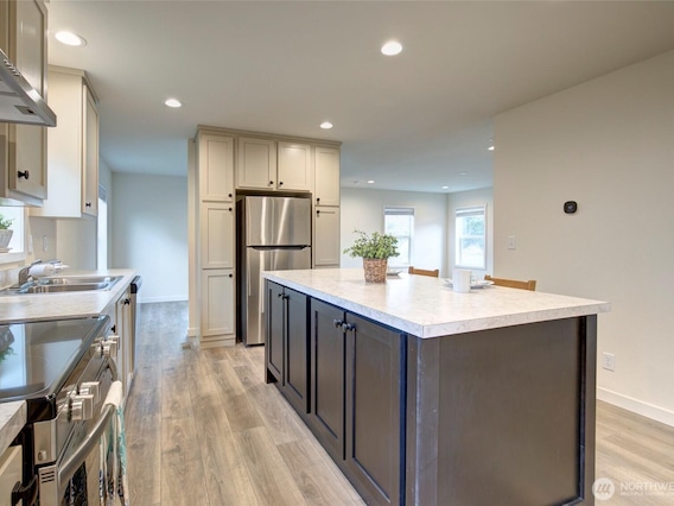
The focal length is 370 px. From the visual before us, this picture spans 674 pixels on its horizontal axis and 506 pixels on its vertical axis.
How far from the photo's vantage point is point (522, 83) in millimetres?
2887

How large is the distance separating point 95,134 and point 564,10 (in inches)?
132

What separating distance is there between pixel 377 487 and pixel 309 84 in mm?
2679

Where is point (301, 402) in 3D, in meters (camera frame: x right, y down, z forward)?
(-0.22, 0.91, 2.23)

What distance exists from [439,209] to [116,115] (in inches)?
296

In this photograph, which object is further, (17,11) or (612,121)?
(612,121)

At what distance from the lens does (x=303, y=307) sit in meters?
2.19

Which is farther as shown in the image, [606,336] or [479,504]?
[606,336]

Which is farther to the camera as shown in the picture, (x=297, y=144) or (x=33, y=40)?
(x=297, y=144)

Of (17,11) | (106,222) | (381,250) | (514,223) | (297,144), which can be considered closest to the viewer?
(17,11)

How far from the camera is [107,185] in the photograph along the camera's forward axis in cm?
577

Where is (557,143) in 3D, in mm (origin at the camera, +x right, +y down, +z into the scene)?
(1792, -897, 3085)

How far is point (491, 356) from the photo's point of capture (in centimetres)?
137

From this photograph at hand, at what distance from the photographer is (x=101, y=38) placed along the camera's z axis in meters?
2.16

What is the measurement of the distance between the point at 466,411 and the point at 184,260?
6.61 meters

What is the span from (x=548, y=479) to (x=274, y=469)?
1.23 meters

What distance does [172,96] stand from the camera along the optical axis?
305cm

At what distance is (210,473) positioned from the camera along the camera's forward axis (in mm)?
1823

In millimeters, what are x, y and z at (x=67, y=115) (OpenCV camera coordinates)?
(-1920, -974, 2530)

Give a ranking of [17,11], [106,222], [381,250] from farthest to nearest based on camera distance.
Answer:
[106,222], [381,250], [17,11]

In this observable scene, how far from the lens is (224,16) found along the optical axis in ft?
6.49

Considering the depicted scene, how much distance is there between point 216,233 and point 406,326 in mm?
3197

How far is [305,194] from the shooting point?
451cm
